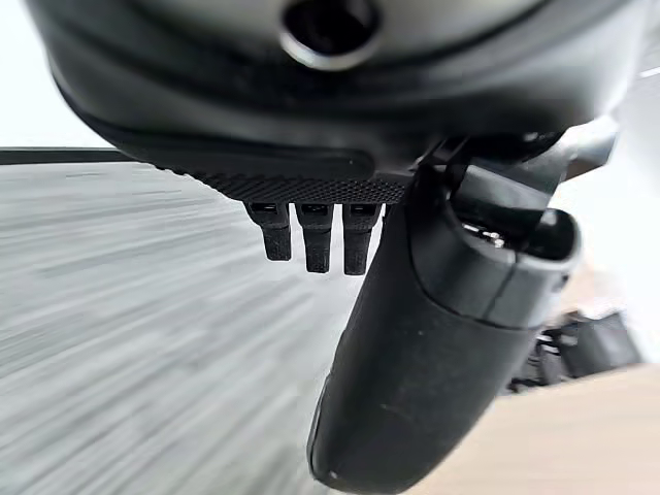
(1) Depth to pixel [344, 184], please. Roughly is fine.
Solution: Roughly 0.08 metres.
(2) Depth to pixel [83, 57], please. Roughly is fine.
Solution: Roughly 0.05 metres.
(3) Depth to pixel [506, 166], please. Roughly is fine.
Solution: Roughly 0.05 metres.
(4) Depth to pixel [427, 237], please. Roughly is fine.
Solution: Roughly 0.06 metres.
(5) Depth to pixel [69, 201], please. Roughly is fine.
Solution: Roughly 0.68 metres.
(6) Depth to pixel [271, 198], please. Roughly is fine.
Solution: Roughly 0.10 metres.
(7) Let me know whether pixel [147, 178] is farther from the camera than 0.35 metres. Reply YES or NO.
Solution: YES.
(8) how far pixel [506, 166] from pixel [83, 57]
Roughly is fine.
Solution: Around 0.07 metres.
